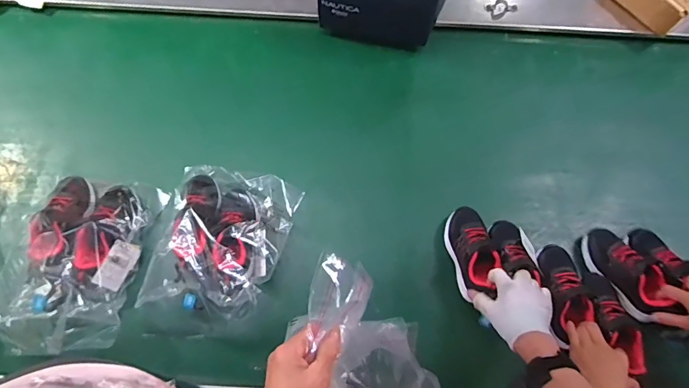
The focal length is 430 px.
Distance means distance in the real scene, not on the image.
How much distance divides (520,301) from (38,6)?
1145 millimetres

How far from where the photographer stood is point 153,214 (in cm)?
79.0

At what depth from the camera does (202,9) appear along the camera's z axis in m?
0.974

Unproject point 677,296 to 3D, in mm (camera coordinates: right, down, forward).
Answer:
(531, 163, 679)

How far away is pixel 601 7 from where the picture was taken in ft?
3.263

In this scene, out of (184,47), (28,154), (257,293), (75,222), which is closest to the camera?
(257,293)

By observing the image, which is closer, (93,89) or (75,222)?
(75,222)

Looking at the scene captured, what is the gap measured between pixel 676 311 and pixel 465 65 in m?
0.613

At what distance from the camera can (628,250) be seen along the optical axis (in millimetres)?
743

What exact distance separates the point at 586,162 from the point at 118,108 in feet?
3.266

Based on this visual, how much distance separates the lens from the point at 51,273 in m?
0.640

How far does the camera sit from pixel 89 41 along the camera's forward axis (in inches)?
36.83

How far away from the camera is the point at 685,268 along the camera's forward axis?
0.719 metres

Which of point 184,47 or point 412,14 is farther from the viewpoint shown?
point 184,47

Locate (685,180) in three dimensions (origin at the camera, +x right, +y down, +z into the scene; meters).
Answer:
(0.700, -0.028, 0.875)

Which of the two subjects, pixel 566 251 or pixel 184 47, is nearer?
pixel 566 251

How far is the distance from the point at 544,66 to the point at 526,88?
0.195 ft

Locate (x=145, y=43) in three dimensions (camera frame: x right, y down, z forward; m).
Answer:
(-0.440, -0.332, 0.941)

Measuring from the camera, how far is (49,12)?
3.107 ft

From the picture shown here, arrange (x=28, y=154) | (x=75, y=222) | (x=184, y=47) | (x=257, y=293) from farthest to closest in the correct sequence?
(x=184, y=47)
(x=28, y=154)
(x=75, y=222)
(x=257, y=293)

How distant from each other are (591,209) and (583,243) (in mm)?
95

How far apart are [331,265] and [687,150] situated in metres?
0.872

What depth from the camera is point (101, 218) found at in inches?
28.41
